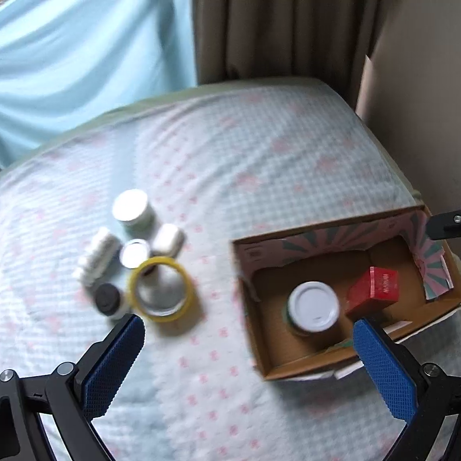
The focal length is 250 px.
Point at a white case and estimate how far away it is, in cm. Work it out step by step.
Pixel: (168, 239)
Opposite edges: (154, 236), (181, 249)
Span in pixels = sqrt((181 - 154)**2 + (249 - 236)**2) = 30 px
Actual span ~ 5.1 cm
Depth = focal length * actual span / span in pixels = 250 * 5.1 / 30 = 42.5 cm
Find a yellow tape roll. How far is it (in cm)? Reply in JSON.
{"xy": [161, 294], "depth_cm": 38.1}
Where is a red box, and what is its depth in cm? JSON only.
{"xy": [372, 290], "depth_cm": 26.8}
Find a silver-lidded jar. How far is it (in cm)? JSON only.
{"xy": [131, 209], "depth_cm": 40.4}
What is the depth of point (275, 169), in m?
0.47
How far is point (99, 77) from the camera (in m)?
0.64
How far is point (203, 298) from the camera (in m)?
0.38
